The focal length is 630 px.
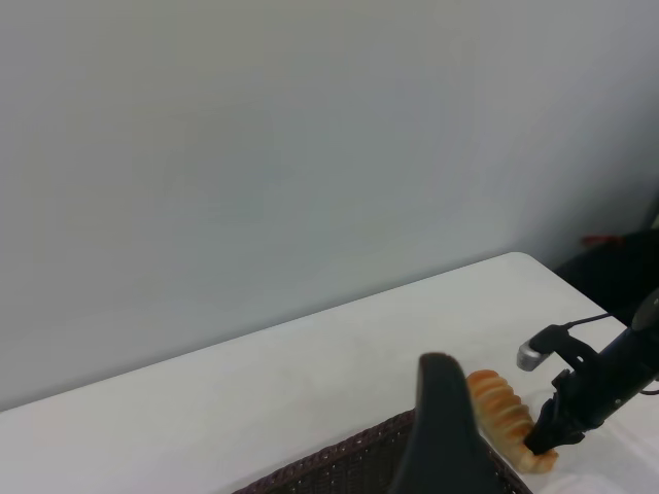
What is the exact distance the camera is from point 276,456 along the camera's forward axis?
72.5 cm

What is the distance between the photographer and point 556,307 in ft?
3.29

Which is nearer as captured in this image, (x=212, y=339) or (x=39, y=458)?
(x=39, y=458)

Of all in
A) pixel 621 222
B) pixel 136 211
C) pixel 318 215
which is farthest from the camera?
pixel 621 222

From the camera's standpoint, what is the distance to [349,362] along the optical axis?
0.85 m

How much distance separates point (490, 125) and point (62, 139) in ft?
1.74

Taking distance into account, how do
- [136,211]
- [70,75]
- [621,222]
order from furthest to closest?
[621,222], [136,211], [70,75]

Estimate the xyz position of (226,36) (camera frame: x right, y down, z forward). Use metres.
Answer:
(-0.100, -0.197, 0.572)

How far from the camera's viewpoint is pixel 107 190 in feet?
2.01

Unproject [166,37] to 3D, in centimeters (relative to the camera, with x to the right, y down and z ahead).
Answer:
(-14.6, -18.7, 54.5)

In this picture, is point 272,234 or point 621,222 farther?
point 621,222

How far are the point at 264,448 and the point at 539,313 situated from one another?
1.606ft

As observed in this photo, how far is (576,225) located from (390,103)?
0.57 meters

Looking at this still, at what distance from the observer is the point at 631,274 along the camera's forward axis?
1.20 m

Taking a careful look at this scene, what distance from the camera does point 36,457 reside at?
69.0cm

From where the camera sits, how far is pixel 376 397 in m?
0.81

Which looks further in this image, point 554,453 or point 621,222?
point 621,222

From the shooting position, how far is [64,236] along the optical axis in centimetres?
62.2

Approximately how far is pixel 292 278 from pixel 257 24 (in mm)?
355

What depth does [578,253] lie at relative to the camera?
1.22 metres

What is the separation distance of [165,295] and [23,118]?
273mm

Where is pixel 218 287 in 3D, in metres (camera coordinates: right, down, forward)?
(-0.145, 0.041, 0.777)

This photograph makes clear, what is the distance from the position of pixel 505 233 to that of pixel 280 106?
20.57 inches
